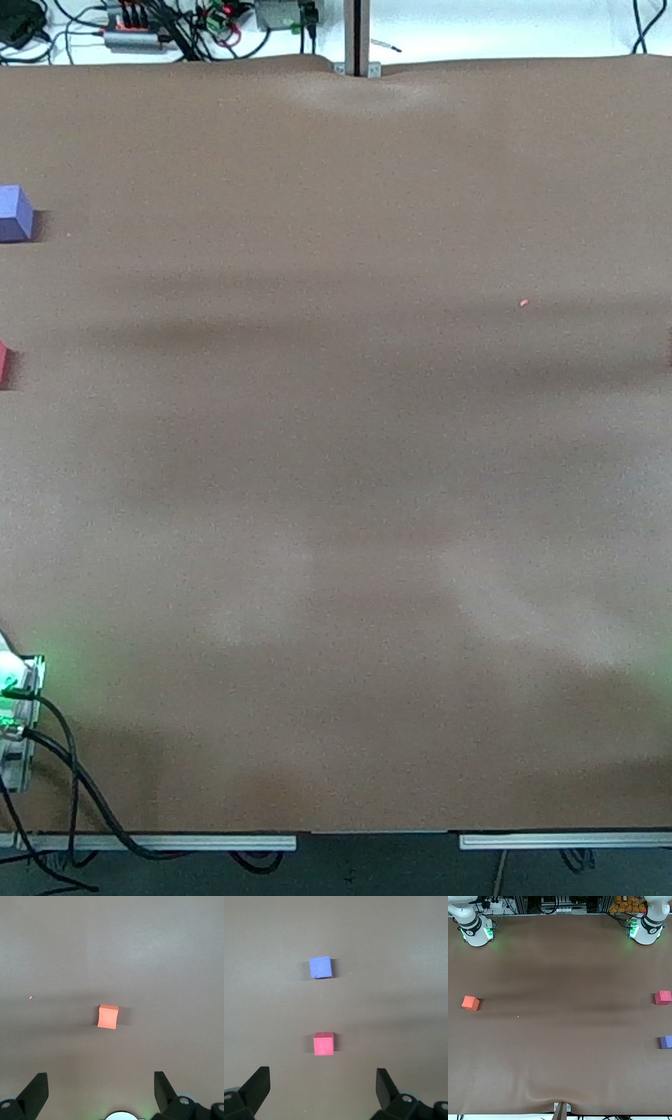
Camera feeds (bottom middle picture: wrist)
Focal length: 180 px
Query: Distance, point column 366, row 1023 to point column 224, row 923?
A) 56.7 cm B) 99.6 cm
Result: A) 56.7 cm
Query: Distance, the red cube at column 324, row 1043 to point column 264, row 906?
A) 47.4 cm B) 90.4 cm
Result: A) 47.4 cm
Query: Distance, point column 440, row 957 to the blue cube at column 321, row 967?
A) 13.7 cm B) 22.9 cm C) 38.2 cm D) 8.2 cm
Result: C) 38.2 cm
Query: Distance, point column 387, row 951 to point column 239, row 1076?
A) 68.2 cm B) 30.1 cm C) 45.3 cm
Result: A) 68.2 cm
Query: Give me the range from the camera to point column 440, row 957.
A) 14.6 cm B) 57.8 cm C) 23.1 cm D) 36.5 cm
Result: B) 57.8 cm
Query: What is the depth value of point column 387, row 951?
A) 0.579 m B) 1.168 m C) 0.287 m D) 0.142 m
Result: A) 0.579 m
